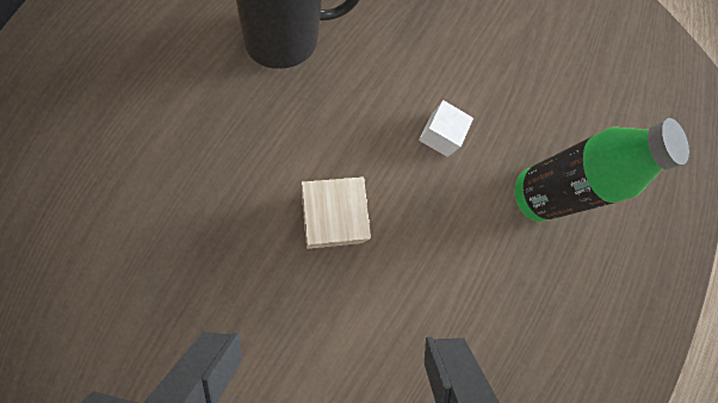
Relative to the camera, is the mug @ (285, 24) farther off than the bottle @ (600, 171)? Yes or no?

yes

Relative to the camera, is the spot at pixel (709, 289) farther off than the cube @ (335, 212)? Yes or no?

yes

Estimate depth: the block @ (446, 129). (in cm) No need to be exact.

31 centimetres

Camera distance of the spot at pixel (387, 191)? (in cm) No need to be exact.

32 centimetres

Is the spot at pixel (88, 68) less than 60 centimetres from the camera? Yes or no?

yes

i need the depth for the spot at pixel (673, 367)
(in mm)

337 millimetres

